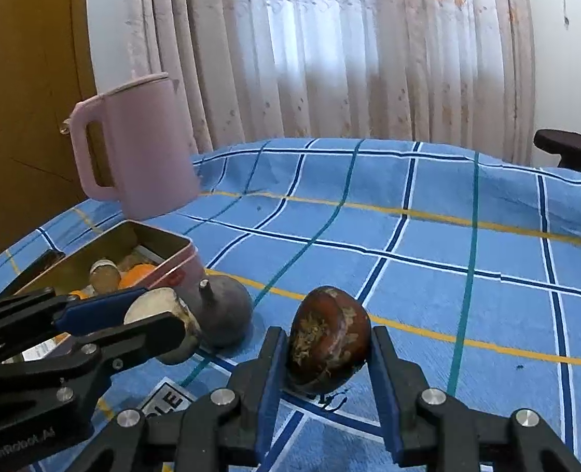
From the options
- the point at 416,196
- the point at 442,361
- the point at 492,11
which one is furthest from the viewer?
the point at 492,11

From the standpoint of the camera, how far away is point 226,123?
1.056 m

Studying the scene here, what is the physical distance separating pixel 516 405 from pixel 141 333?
0.638 ft

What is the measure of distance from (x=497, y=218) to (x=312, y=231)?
7.75 inches

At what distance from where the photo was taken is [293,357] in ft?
0.375

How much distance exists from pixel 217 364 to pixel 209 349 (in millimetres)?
16

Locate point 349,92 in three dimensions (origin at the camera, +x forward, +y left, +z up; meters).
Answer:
(1.209, -0.233, 0.599)

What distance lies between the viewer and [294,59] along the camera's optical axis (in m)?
1.080

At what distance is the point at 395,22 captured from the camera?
1118 millimetres

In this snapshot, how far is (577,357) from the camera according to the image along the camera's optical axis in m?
0.131

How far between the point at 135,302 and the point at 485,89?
2052 millimetres

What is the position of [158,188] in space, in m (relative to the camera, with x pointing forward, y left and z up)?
(0.457, 0.203, 0.074)

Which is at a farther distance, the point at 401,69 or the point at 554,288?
the point at 401,69

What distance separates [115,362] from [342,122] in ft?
4.196

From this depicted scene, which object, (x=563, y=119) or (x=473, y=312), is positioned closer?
(x=473, y=312)

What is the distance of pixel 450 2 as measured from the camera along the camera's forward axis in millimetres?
1171

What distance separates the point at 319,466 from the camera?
12.7cm

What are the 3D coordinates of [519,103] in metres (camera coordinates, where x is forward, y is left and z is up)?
(1.633, -1.535, 0.951)

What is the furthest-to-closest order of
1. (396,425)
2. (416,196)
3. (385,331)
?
(416,196)
(385,331)
(396,425)

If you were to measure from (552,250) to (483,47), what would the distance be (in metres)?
1.857

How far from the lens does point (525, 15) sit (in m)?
1.334

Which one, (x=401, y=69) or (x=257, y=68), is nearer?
(x=257, y=68)

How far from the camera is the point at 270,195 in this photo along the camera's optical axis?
0.426 metres
